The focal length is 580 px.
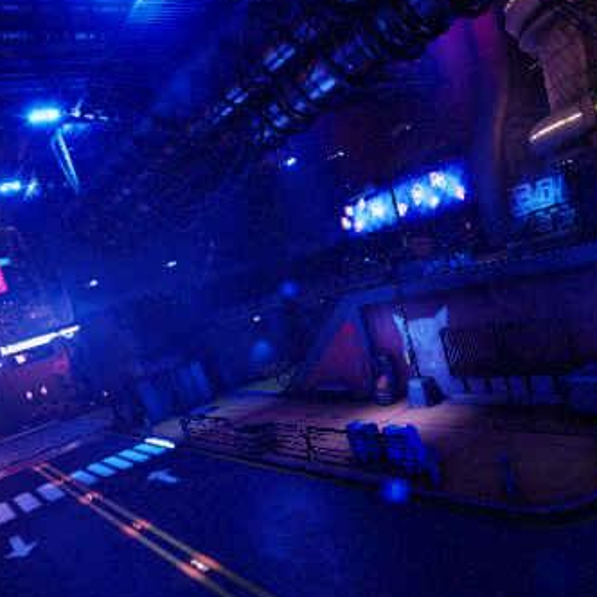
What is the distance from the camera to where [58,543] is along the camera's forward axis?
18970 mm

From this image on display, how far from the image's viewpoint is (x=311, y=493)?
1655 cm

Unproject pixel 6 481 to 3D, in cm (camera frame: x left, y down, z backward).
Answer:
(1621, 1036, -3204)

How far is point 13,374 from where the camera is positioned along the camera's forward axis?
2732 inches

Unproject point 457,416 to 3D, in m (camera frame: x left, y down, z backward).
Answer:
(-5.46, 4.09, -18.96)

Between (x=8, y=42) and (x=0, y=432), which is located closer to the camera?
(x=8, y=42)

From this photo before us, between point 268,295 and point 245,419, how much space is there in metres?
13.1

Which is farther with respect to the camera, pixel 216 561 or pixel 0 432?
pixel 0 432

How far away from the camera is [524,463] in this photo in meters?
13.8

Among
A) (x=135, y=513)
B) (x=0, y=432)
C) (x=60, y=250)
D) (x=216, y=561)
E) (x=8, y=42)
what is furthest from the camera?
(x=0, y=432)

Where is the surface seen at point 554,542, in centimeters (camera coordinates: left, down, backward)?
(-497, 474, -1031)

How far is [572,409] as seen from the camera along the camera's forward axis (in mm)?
15343

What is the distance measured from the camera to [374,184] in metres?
40.9

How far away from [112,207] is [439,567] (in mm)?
22484

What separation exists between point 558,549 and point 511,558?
0.88 meters

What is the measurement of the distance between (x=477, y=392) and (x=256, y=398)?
16323 millimetres

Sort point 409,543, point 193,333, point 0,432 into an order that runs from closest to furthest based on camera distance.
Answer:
1. point 409,543
2. point 193,333
3. point 0,432

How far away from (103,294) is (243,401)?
32.6 feet

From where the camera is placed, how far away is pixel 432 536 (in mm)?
11932

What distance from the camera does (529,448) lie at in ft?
47.7

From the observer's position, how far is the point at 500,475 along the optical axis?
44.2ft

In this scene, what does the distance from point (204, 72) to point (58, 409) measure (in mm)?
50318

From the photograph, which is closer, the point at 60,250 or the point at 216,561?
the point at 216,561
